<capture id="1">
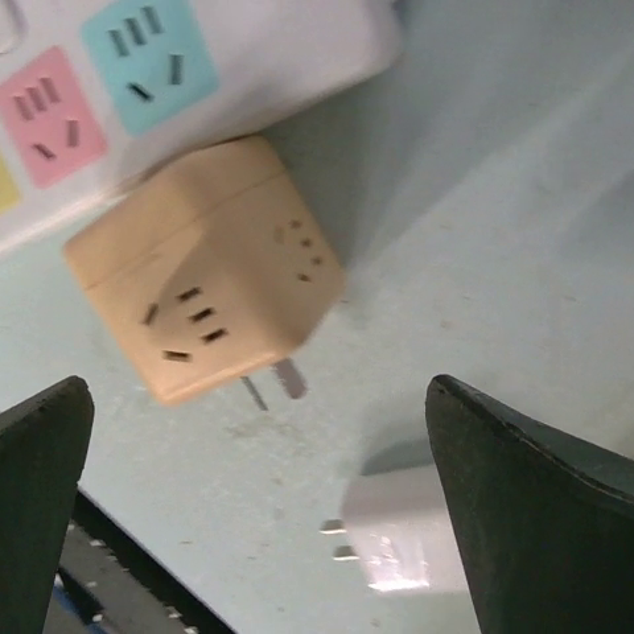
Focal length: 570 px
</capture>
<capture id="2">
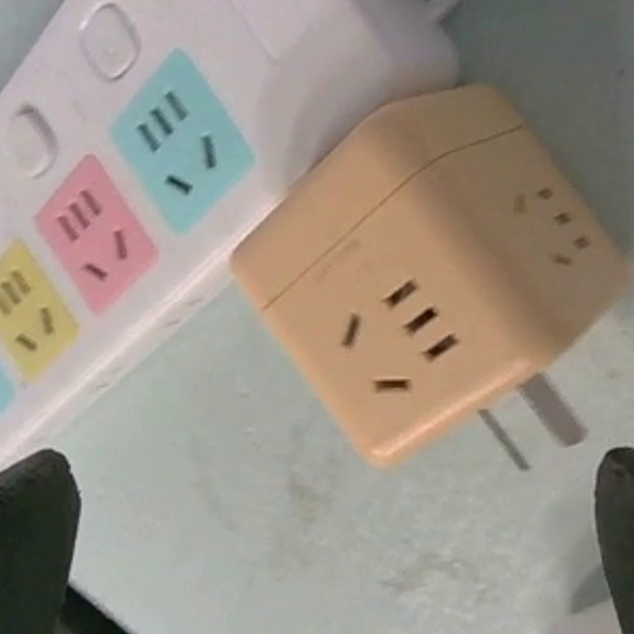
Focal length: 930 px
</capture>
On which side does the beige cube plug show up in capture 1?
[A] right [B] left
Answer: [B]
